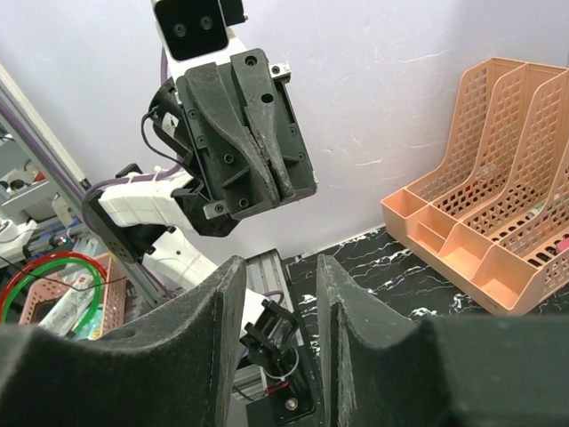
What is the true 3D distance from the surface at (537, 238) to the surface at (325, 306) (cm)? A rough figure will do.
Somewhere around 75cm.
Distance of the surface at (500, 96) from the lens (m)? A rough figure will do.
Roughly 0.71m.
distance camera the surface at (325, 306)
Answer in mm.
That's 112mm.
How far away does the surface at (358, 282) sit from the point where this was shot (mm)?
It's about 779mm away.
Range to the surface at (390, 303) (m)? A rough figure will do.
I'd say 0.71m.
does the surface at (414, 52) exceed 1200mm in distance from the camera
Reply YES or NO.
NO
